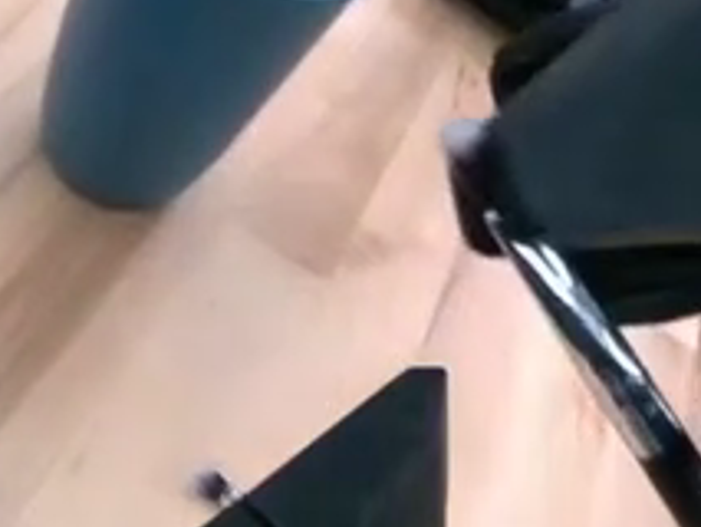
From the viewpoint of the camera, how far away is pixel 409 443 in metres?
0.087

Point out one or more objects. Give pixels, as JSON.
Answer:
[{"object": "thin dark brush", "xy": [594, 344]}]

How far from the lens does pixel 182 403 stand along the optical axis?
14.13 inches

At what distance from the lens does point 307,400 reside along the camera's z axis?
0.385 meters

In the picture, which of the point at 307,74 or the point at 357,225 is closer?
the point at 357,225

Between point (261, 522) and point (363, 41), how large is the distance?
48.1 centimetres

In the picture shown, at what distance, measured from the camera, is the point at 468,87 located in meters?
0.561

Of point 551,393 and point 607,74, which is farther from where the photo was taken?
point 551,393

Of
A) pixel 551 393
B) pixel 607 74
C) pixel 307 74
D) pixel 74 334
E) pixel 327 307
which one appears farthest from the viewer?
pixel 307 74

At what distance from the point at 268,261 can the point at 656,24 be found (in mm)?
311

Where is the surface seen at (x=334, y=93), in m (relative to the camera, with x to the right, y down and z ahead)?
(-0.006, -0.079, 0.501)

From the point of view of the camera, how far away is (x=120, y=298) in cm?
37.3

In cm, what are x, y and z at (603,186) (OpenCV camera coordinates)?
(2.9, -0.9, 11.9)

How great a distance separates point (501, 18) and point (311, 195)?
0.733 ft

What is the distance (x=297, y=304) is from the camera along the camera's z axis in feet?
1.350

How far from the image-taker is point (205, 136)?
1.201 feet

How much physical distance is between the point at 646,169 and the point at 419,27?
0.469 meters

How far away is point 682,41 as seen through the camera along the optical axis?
11.3 cm
